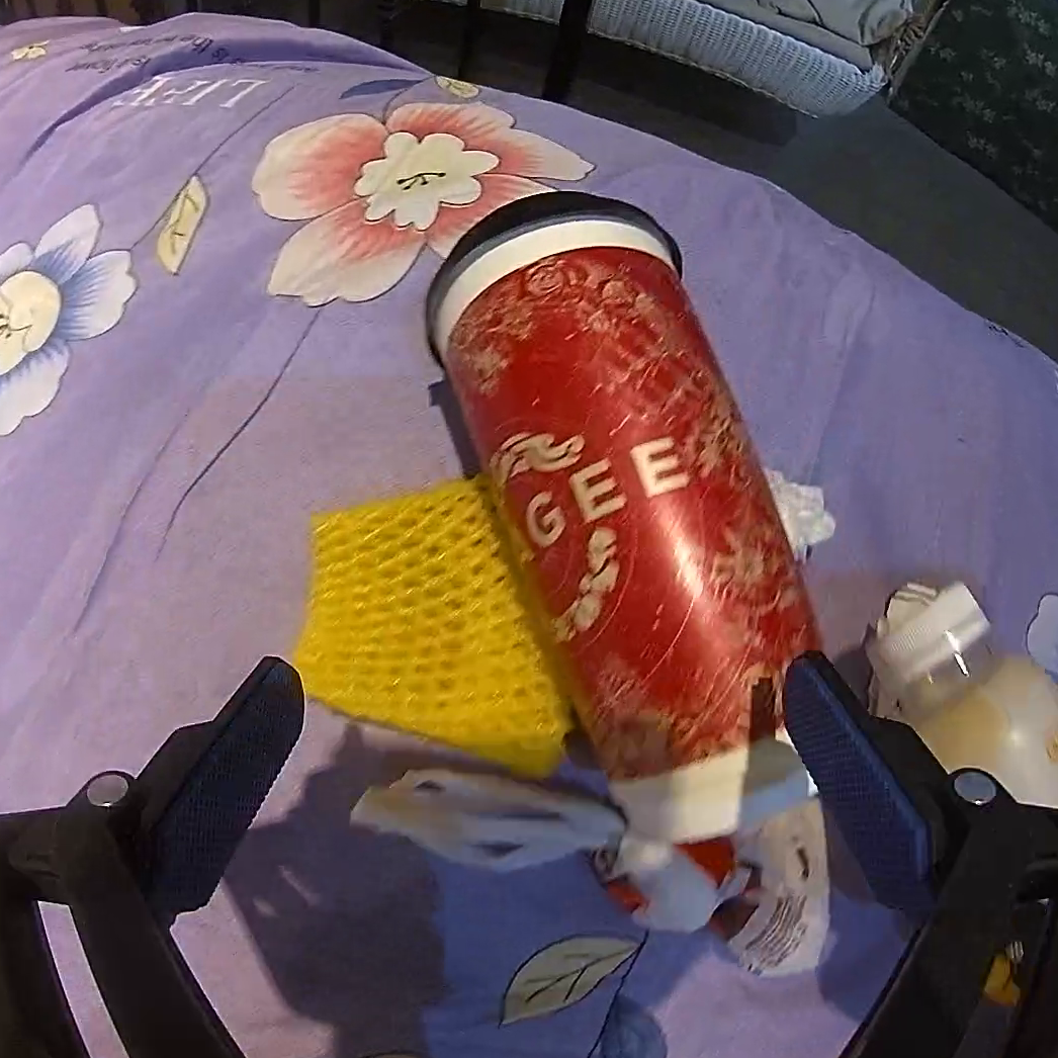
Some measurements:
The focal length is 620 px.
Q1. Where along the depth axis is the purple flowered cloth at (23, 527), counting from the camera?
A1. 17.9 centimetres.

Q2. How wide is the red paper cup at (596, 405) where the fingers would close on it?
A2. 6.0 centimetres.

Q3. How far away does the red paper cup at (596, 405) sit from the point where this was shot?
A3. 14.3 centimetres.

